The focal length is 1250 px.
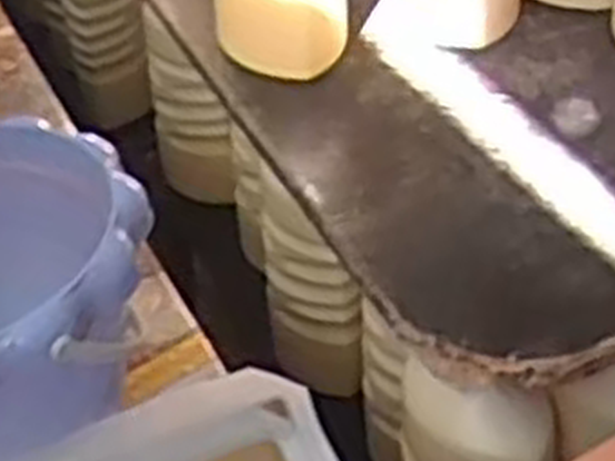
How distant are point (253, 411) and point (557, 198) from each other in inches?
7.56

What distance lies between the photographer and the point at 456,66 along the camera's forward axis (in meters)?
0.71

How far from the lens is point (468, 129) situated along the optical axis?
66.9 cm

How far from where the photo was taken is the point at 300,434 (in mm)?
529

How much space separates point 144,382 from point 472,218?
0.575 ft

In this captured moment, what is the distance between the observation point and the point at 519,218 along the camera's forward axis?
1.987ft

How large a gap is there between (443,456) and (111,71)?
644 mm

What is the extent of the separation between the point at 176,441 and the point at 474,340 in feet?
0.44

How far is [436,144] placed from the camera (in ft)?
2.15

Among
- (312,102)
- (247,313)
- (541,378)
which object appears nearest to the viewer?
(541,378)

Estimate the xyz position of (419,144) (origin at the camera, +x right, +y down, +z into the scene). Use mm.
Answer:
(58, -45, 653)

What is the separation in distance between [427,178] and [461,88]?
0.286ft

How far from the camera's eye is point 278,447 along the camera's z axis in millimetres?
525

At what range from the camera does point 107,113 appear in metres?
1.22

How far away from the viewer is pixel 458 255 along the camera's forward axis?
1.942 feet

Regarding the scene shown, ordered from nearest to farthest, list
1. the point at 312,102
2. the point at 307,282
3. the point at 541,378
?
1. the point at 541,378
2. the point at 312,102
3. the point at 307,282

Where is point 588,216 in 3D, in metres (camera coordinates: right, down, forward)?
(0.133, -0.007, 0.605)

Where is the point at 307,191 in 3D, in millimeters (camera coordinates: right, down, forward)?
(0, -20, 637)

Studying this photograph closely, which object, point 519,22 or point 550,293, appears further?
point 519,22

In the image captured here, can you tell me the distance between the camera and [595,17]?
748mm

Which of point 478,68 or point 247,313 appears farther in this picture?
point 247,313

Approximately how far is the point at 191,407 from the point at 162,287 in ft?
0.36

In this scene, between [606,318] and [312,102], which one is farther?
[312,102]
